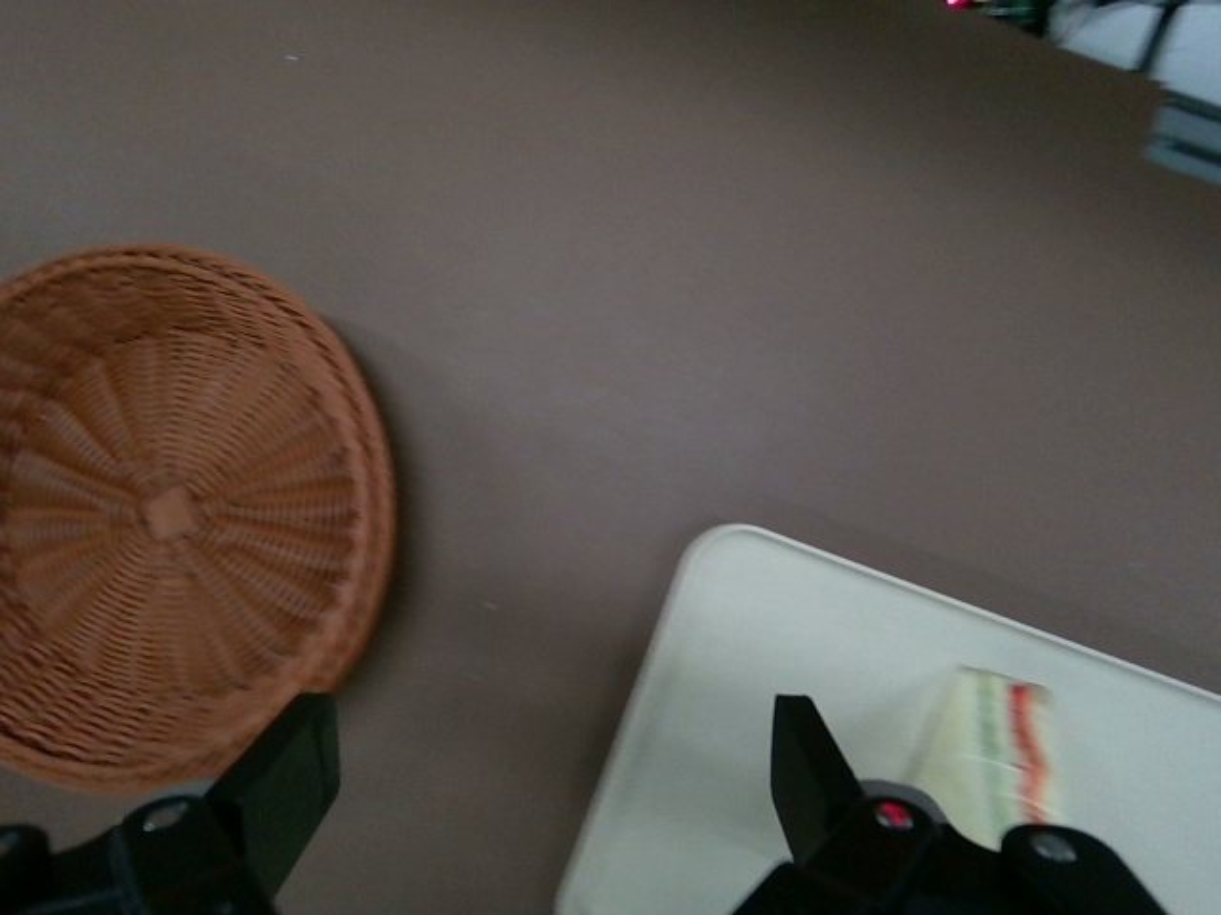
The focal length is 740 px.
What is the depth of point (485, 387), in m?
0.440
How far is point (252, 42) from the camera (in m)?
0.460
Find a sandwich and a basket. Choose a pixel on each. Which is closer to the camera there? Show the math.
Sandwich: pixel (993, 746), depth: about 37.1 cm
Basket: pixel (172, 506), depth: about 43.3 cm
Compare the depths: 37.1 < 43.3
Closer: sandwich
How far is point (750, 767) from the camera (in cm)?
41.7
